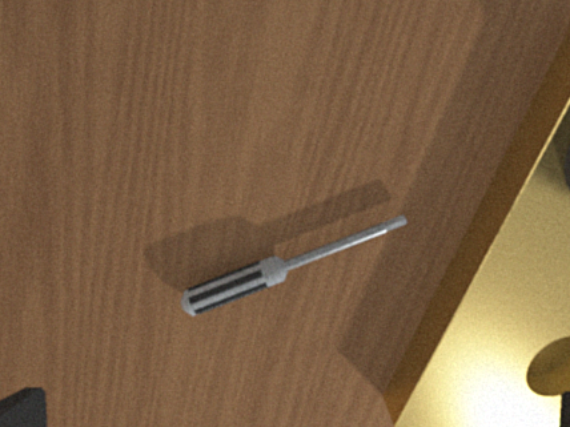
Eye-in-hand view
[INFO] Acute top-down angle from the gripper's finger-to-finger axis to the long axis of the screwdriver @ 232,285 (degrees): 20
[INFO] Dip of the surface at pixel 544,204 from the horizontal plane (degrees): 0
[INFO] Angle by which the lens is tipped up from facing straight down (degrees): 24
